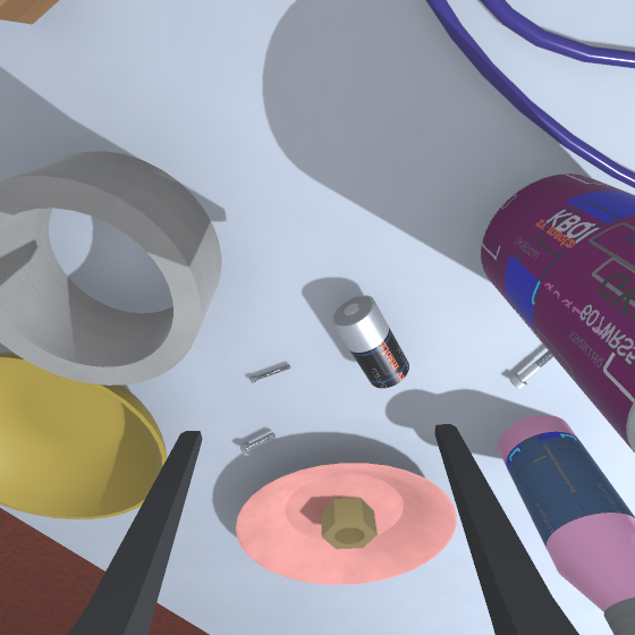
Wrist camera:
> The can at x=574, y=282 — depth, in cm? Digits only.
13.5
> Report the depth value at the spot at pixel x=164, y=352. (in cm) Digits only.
18.2
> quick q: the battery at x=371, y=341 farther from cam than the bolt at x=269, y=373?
no
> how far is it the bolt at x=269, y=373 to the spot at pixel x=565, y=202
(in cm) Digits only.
17.9
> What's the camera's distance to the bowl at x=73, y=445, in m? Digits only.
0.280
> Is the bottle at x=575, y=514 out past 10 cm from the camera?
yes
